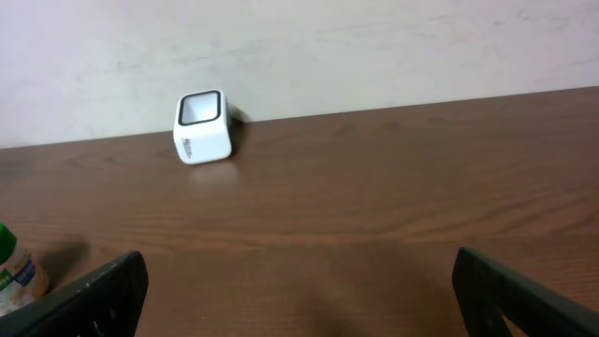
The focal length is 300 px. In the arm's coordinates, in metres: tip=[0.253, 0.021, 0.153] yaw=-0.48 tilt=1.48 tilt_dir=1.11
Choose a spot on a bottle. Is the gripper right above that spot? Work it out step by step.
Bottle: at (23, 277)
Going straight down, the gripper lands: below the image
Error right in the image ≈ -0.306 m
Error up in the image ≈ 0.141 m
Image right, in the arm's axes = (cos(yaw), sin(yaw)) = (cos(-0.48), sin(-0.48)) = (0.887, -0.462)
Image up, in the arm's axes = (-sin(yaw), cos(yaw)) = (0.462, 0.887)
Move = error right · image right + error up · image up = -0.306 · (0.887, -0.462) + 0.141 · (0.462, 0.887) = (-0.206, 0.266) m
Goal = tip + move = (0.253, 0.021) + (-0.206, 0.266) = (0.047, 0.287) m
Length of the move = √((-0.206)² + 0.266²) = 0.336 m
Lined up (within 0.02 m)? 0.336 ≥ 0.02, so no
